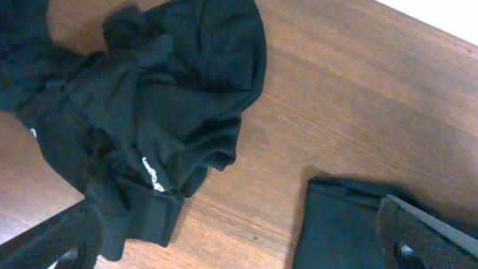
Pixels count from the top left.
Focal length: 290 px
To bring the small white logo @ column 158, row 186 to the dark garment @ column 339, row 243, should the robot move it toward the left or the right side of the image?
right
If the gripper wants to line up with the black garment @ column 131, row 109, which way should it move laterally?
left
To get to the black garment @ column 131, row 109, does the small white logo need to travel up or down in the frame?
up
Starting from the black garment @ column 131, row 109, which way in the image do you go to reach the dark garment @ column 339, row 243: up or down?
down
